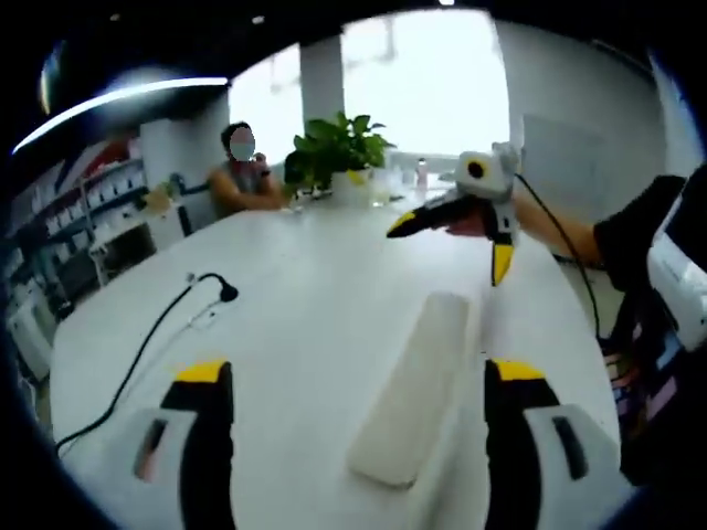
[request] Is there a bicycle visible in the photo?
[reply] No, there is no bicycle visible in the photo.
[request] Is pixel x=270, y=436 at less than 6.5 cm from the camera?
[reply] no
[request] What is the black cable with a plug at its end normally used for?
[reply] It is normally used to connect an electrical device to a power supply.
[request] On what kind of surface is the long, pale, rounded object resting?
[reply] It is resting on a smooth white tabletop.
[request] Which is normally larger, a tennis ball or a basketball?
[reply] A basketball is normally larger than a tennis ball.
[request] Can you tell how far the white table at x=298, y=320 is from the camera? Report lengths in cm. Use a full sentence.
[reply] The picture puts the white table at x=298, y=320 at a depth of 30.6 cm.
